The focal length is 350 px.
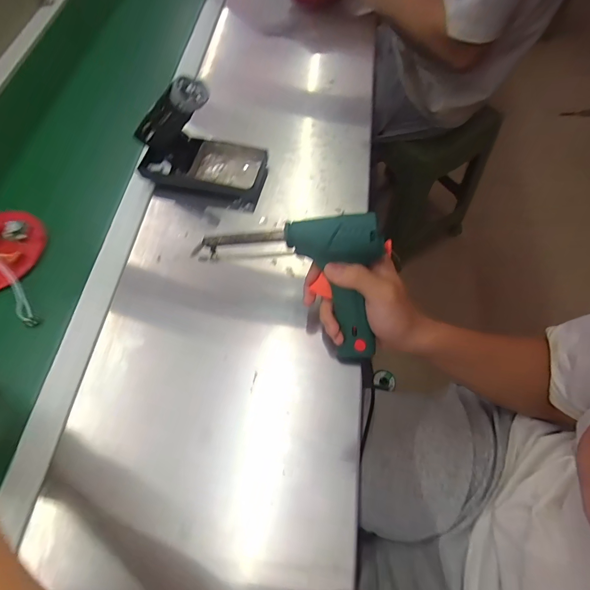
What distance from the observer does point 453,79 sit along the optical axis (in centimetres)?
68.6

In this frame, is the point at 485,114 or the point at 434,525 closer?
the point at 434,525

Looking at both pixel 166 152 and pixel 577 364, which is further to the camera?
pixel 166 152

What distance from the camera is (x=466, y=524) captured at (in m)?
0.384

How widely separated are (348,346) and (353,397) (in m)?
0.070

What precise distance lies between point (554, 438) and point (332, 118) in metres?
1.948

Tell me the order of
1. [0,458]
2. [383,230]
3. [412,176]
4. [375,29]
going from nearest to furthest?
[0,458] → [375,29] → [412,176] → [383,230]

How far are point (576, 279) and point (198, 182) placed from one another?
1.758 meters

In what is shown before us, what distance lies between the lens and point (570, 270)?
1.552 meters

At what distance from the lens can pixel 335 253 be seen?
0.320m

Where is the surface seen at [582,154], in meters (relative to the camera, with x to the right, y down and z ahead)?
(1.199, -0.585, 1.441)

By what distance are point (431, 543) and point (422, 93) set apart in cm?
81.0

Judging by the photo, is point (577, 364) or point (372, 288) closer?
point (372, 288)

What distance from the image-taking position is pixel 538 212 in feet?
4.884

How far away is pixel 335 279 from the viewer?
0.319m

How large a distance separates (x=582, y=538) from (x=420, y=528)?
0.154m

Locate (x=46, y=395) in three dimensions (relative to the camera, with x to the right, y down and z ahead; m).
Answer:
(-0.266, 0.108, 0.371)

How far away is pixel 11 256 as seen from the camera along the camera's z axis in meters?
0.430

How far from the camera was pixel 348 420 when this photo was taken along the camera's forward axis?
0.385 m

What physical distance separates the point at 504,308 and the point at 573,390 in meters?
1.471

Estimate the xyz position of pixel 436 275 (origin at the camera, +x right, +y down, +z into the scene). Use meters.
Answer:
(0.684, -0.095, 1.673)

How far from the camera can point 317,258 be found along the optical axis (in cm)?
33.0

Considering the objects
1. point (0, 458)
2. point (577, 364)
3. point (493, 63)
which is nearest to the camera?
point (577, 364)
